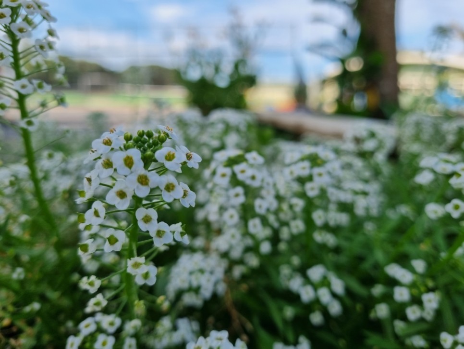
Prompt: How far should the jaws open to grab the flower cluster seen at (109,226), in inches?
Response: 0.8 inches

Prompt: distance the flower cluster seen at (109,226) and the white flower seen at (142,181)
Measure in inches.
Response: 0.5 inches

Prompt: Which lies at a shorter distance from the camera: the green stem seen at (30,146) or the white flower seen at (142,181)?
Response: the white flower

